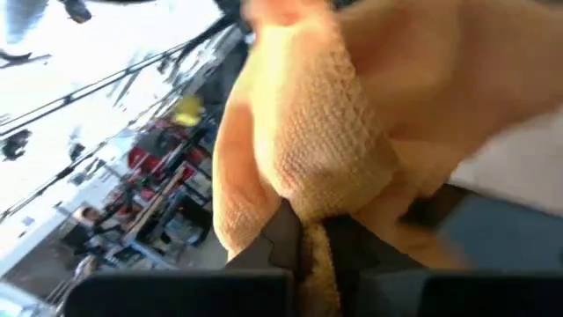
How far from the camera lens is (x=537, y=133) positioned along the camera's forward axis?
1.134ft

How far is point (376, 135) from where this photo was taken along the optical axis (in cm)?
8.7

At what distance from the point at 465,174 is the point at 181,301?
433 millimetres

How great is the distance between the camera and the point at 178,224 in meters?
3.705

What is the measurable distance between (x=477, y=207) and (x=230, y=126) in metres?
0.320

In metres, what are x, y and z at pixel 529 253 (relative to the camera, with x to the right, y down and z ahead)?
(0.218, 0.082, 0.251)

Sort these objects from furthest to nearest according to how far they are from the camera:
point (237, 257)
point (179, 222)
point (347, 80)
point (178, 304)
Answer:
point (179, 222), point (347, 80), point (237, 257), point (178, 304)

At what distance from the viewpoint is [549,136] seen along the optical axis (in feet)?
1.086

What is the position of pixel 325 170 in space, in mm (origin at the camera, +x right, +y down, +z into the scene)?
(13, 3, 86)

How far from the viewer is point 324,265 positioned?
0.240 ft

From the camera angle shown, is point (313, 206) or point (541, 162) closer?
point (313, 206)

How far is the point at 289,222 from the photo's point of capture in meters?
0.081

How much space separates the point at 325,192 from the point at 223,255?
3.135 m

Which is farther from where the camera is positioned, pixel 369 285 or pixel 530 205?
pixel 530 205

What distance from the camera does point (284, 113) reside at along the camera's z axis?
88mm

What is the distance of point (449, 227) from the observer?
319mm

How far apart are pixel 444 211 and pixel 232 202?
319 millimetres
